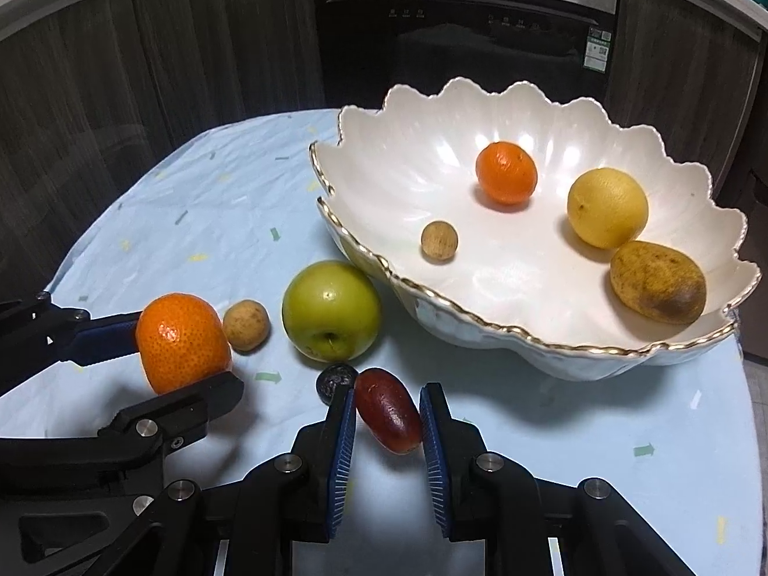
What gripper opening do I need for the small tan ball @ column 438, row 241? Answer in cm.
2.1 centimetres.
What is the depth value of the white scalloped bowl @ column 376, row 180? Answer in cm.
23.6 centimetres.
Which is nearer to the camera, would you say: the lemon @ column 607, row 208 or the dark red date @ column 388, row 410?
The dark red date.
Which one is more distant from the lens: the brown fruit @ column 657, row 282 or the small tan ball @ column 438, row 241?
The small tan ball.
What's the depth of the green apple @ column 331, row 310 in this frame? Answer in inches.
6.0 inches.
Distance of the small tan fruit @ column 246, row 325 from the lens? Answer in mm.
175 millimetres.
